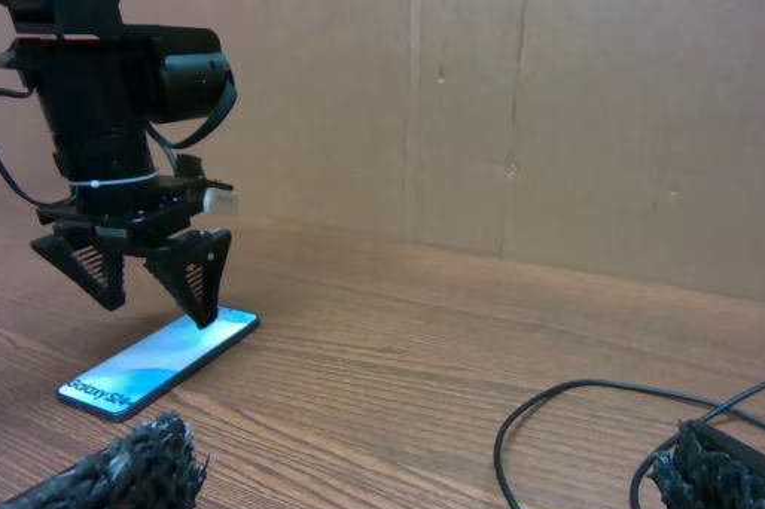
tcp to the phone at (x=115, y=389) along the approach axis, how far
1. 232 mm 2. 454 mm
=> 1
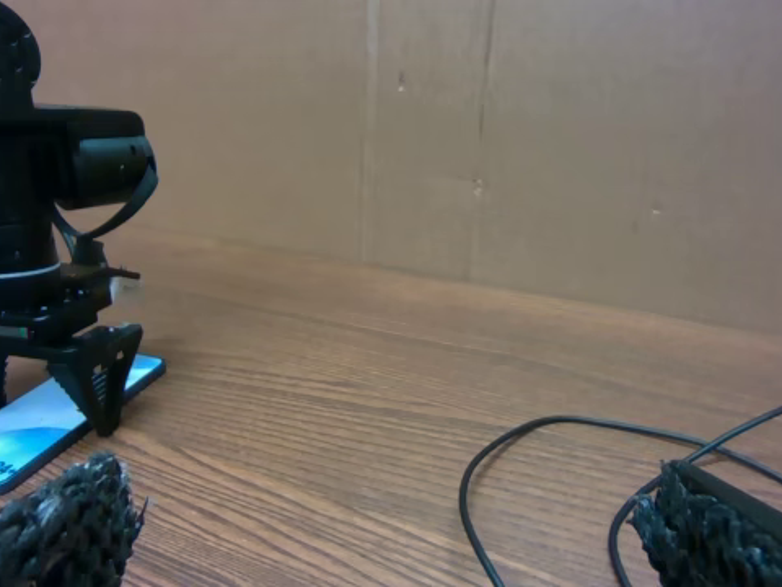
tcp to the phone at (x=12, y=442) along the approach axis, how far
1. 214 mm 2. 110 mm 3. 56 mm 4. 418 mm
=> 1
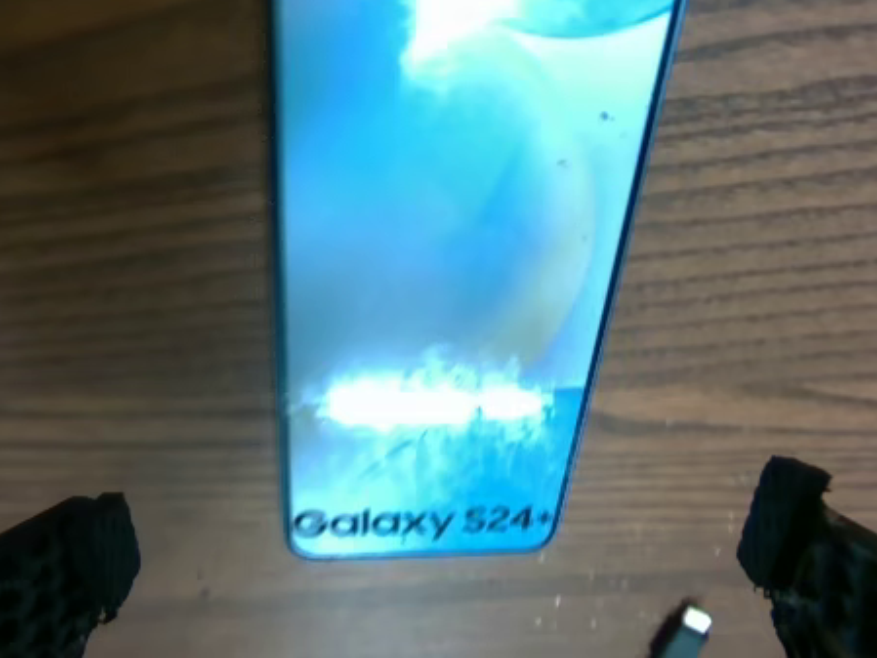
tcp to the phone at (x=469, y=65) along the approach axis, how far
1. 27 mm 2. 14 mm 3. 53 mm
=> 3
